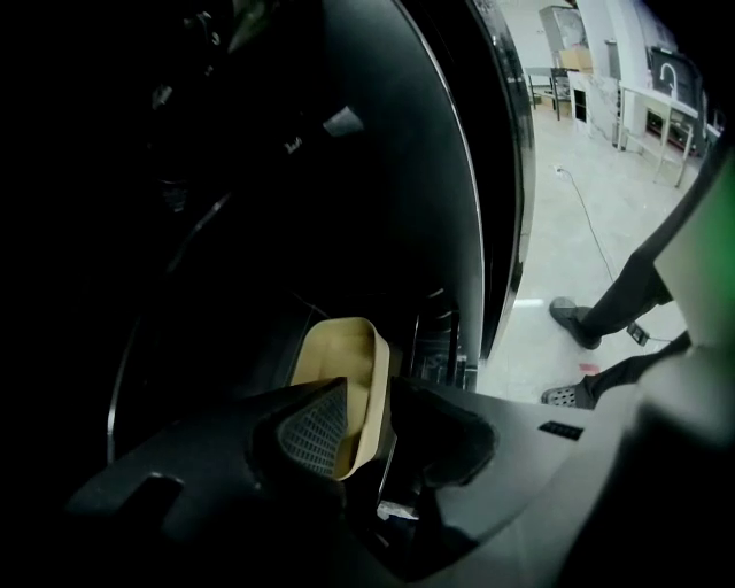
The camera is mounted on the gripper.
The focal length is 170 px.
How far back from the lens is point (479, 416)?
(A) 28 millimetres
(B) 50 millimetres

(B)

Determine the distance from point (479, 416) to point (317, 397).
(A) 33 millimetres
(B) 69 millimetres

(B)

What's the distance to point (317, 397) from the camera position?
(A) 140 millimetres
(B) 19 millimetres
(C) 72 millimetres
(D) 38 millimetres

(C)

